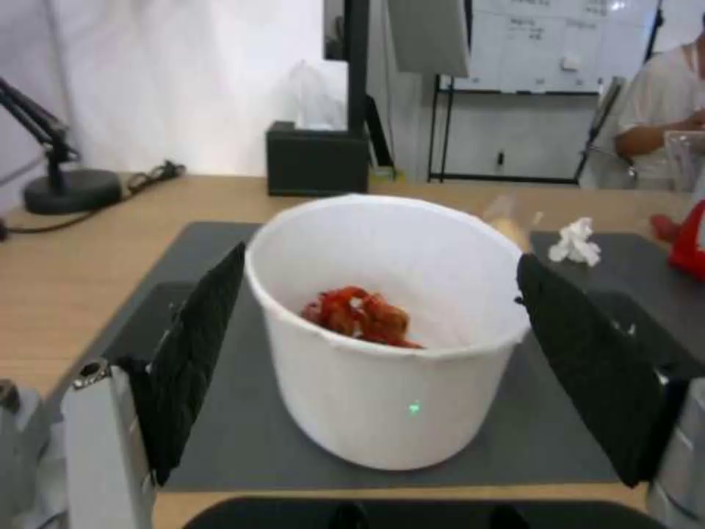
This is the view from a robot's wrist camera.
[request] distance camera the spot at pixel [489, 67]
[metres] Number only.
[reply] 2.707
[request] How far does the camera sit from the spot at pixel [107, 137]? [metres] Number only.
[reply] 0.771
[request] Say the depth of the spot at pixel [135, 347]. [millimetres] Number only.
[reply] 78
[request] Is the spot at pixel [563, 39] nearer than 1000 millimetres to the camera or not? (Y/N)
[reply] N.
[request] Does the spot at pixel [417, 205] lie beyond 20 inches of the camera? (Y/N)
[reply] N.
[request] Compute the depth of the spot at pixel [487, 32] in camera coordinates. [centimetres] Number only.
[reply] 265.1
